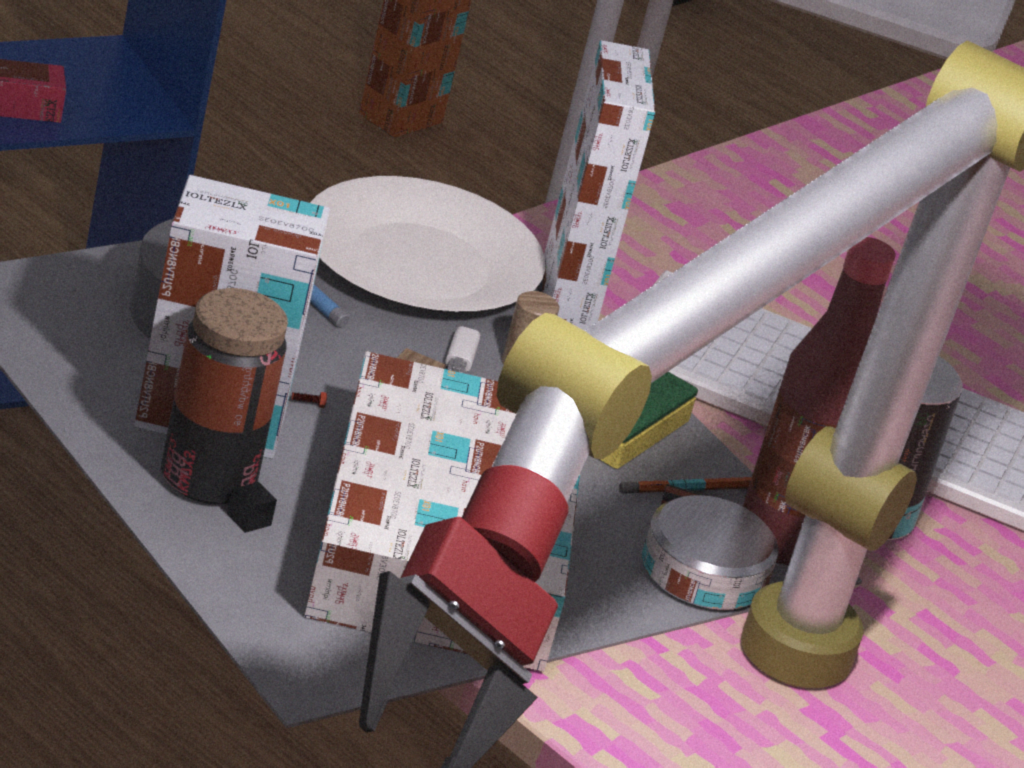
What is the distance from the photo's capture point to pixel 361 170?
3.940 metres

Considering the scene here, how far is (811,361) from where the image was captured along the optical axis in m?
2.140

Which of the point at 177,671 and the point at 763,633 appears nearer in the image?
the point at 763,633

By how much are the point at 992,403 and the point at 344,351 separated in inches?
18.64

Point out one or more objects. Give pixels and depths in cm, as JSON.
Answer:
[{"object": "can", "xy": [709, 552], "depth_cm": 214.4}, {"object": "jar", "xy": [224, 394], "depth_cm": 207.7}]

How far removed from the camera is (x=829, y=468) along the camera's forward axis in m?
2.042

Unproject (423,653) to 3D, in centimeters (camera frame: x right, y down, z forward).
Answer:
(-5.4, 16.6, 205.1)

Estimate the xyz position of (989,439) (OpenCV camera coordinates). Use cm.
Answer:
(33.8, 3.9, 236.4)

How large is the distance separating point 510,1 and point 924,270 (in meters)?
2.468

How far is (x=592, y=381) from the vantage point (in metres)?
1.722

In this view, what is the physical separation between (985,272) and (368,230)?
19.75 inches

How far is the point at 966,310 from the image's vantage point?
2.548 m

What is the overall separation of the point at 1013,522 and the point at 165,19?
1.317 m

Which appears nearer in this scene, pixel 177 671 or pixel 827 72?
pixel 177 671

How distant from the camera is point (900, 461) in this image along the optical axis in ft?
7.290

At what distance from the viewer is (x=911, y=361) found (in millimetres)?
1997

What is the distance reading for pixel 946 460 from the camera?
2.329m

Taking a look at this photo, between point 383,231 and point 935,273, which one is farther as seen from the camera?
point 383,231
